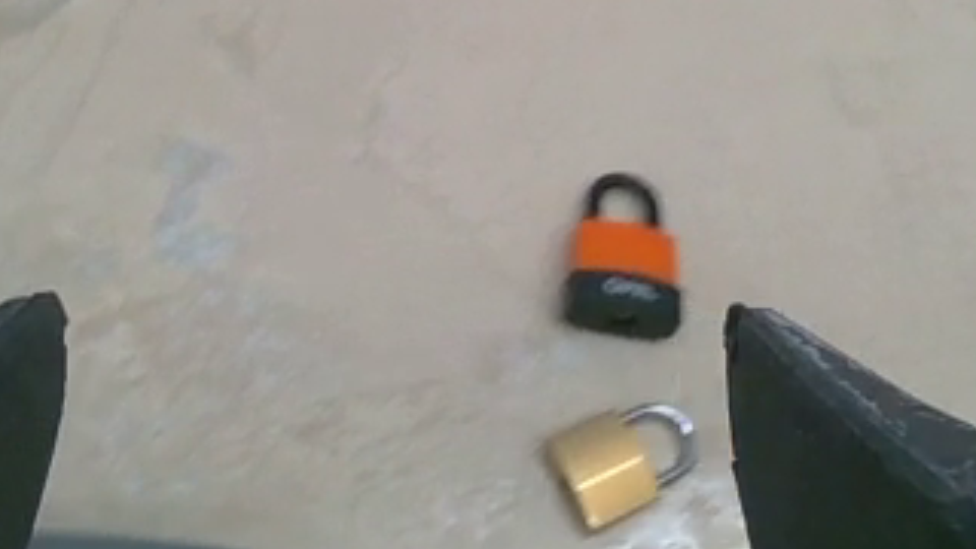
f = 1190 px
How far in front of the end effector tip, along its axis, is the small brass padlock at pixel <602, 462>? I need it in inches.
Close to 4.7 inches.
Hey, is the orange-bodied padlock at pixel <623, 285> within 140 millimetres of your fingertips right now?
Nope.
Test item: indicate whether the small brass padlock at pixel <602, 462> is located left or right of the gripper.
Right, I think.
